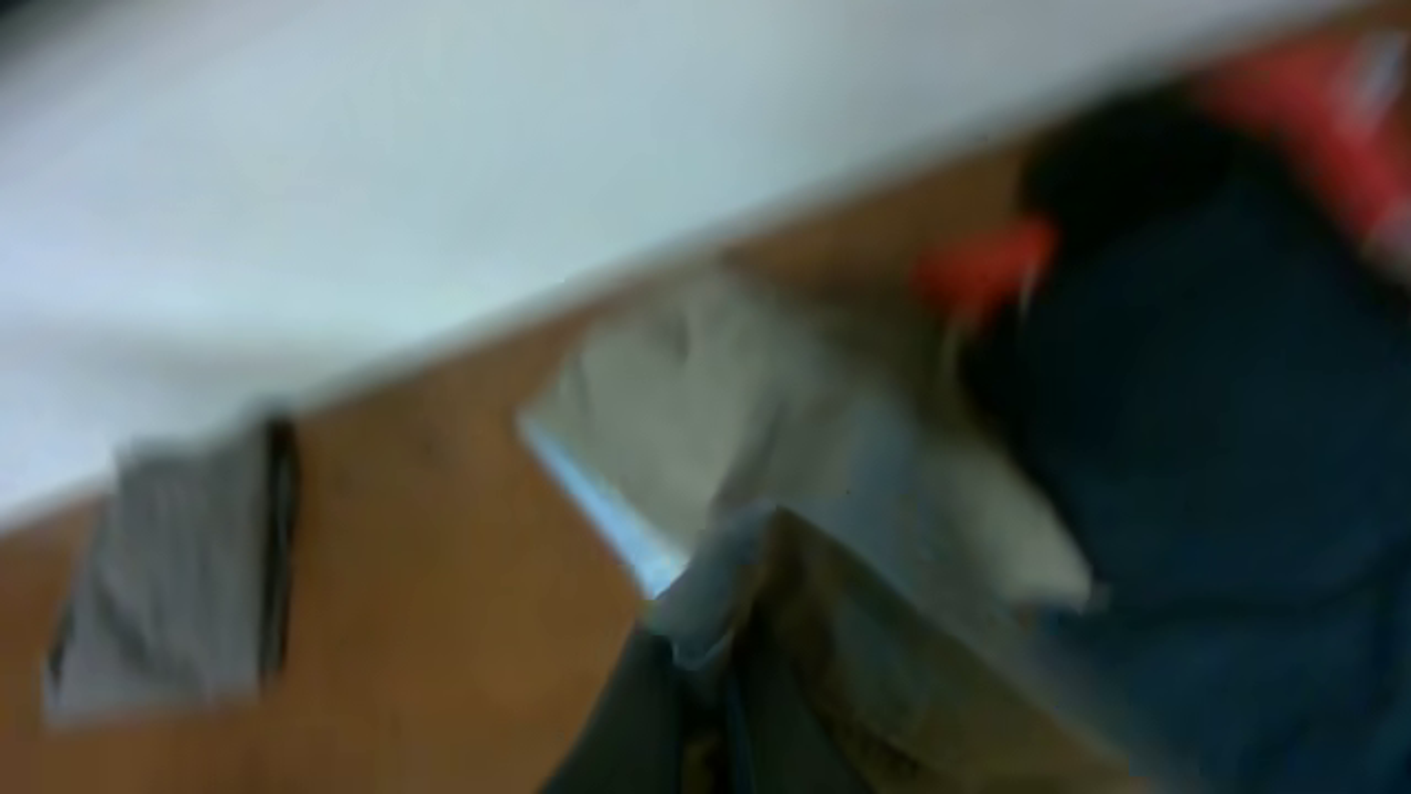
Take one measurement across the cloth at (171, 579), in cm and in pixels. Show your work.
Real span ≈ 25.9 cm
Opposite edges: (161, 707), (183, 450)
Span in pixels = √((183 - 161)² + (707 - 450)²) = 258 px
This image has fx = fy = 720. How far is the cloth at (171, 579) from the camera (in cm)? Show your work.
Depth = focal length · real span / span in pixels = 720 · 25.9 / 258 = 72.3 cm
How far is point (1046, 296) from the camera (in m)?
0.485
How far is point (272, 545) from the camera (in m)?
0.697
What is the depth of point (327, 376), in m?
0.745
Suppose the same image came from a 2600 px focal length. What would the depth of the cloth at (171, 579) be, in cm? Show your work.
Depth = focal length · real span / span in pixels = 2600 · 25.9 / 258 = 261.0 cm
